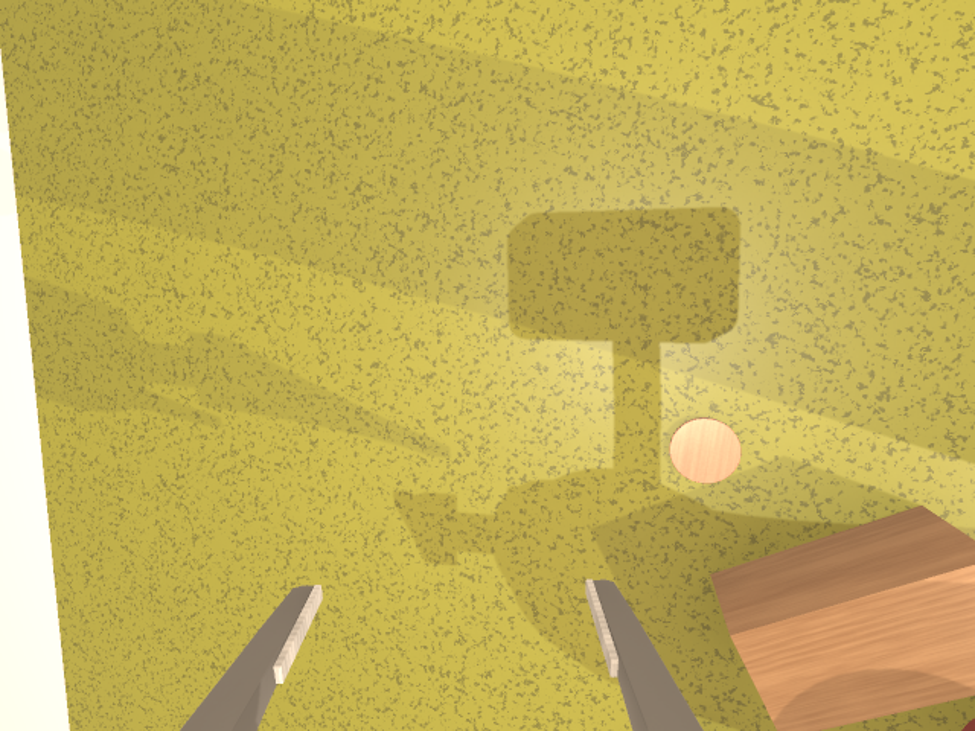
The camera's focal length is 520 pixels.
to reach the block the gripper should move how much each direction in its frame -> 108 millimetres right, 8 millimetres down and 3 millimetres back.
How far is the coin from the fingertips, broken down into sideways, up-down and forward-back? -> 83 millimetres right, 23 millimetres up and 42 millimetres forward in the gripper frame.
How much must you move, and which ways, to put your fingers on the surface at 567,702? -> Move the gripper 40 millimetres right, 82 millimetres down and 44 millimetres forward.
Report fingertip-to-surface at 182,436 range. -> About 163 millimetres straight-line.
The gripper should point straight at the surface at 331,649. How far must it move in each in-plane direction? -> 59 millimetres left and 81 millimetres down.
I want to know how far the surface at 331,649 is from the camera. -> Roughly 225 millimetres.
